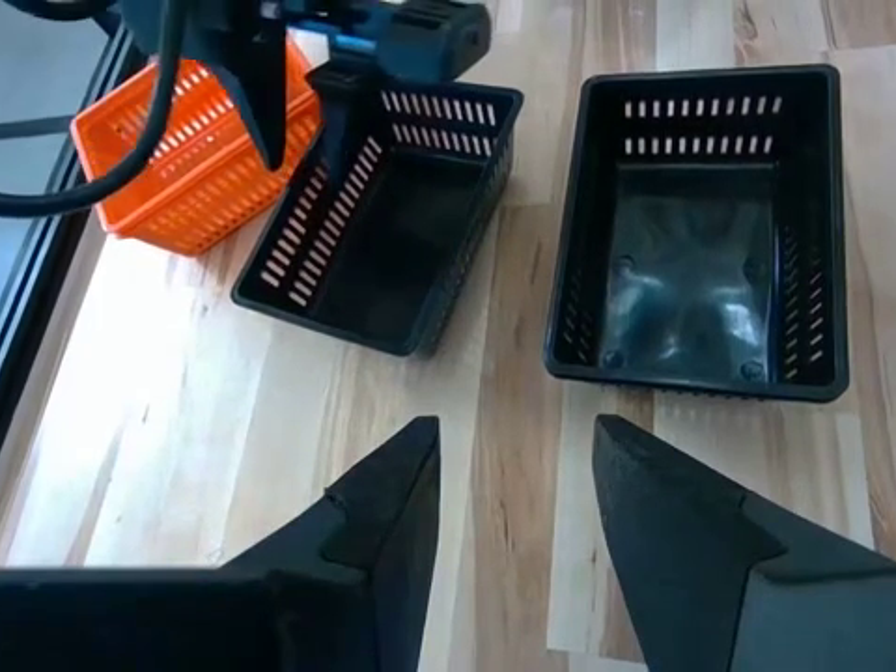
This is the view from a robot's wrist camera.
**Question:** Please indicate whether the robot's gripper is to the left or right of the black basket at (x=699, y=297) in the image.
**Answer:** left

**Question:** Compared with the orange basket at (x=206, y=187), is the black basket at (x=699, y=297) on the right or the left in the picture?
**Answer:** right

**Question:** With the black basket at (x=699, y=297) as the reference, is the orange basket at (x=206, y=187) down or up on screen?
**Answer:** up

